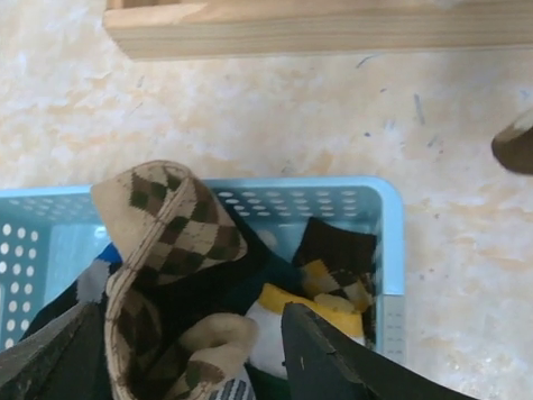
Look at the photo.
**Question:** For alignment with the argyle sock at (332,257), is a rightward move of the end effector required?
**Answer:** Yes.

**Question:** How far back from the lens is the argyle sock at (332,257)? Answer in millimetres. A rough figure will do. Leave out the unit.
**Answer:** 330

